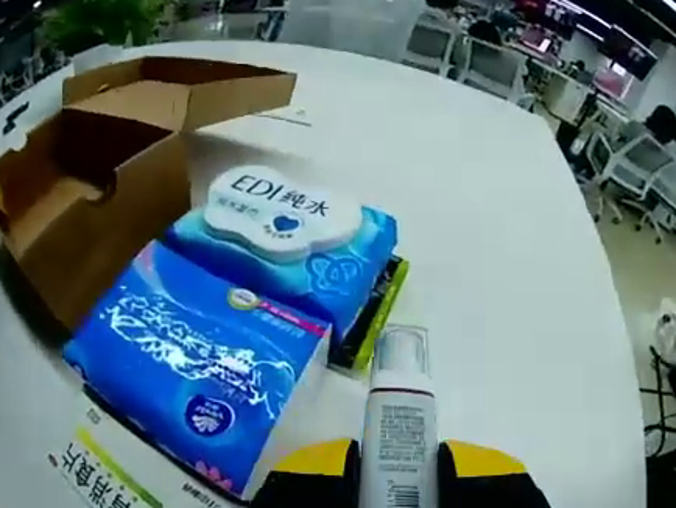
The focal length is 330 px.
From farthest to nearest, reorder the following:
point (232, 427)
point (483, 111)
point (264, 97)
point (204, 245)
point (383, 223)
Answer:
point (483, 111) → point (264, 97) → point (383, 223) → point (204, 245) → point (232, 427)

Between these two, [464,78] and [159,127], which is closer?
[159,127]

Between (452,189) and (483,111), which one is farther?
(483,111)

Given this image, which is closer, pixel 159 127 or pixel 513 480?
pixel 513 480

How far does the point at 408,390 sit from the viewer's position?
110 millimetres

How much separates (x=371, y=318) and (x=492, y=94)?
2.420 meters

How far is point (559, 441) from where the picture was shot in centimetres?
17.5

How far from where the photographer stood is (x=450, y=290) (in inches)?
10.59

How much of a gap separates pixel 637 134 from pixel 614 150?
10.06 inches

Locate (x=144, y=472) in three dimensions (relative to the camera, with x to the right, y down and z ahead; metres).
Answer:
(-0.107, 0.106, 0.120)

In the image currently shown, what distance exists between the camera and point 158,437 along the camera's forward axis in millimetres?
119

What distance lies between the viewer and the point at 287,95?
0.336 m

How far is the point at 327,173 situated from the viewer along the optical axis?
36.8 centimetres

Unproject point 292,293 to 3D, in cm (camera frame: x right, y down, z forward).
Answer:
(-2.6, 2.2, 18.1)

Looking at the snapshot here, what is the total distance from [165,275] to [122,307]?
3.4 cm

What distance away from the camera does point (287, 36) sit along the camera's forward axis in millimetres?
999

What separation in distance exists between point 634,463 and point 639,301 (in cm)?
216.5

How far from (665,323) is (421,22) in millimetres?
2638

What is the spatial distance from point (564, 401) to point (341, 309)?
7.86 inches

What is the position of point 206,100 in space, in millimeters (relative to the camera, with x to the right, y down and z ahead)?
(-111, -127, 235)

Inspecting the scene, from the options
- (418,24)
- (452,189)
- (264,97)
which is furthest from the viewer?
(418,24)

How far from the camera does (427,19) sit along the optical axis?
1.812 metres

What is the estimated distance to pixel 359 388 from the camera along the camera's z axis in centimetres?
20.0
